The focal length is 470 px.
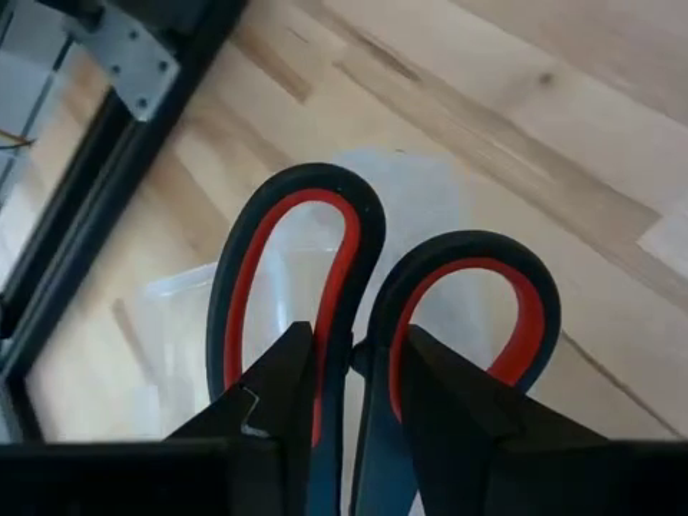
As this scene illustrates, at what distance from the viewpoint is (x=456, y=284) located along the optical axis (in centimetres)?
21.6

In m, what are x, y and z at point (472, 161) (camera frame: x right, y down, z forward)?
(0.059, -0.045, 0.220)

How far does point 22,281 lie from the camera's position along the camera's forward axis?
15.76 inches

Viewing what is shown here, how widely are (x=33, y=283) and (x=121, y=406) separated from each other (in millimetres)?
161

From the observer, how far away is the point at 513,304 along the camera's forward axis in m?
0.20

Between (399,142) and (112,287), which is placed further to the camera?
(112,287)

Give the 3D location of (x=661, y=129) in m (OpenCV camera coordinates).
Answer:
(0.120, -0.049, 0.184)

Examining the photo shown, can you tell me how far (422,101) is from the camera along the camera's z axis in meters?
0.24

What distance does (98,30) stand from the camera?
30.0cm

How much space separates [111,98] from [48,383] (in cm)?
25.2

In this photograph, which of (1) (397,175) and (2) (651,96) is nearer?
(2) (651,96)

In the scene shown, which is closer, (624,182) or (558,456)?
(558,456)

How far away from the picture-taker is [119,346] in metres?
0.34

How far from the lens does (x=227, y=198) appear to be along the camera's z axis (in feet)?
0.99

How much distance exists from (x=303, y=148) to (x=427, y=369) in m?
0.21

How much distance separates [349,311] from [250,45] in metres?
0.27

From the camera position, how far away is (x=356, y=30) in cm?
26.5
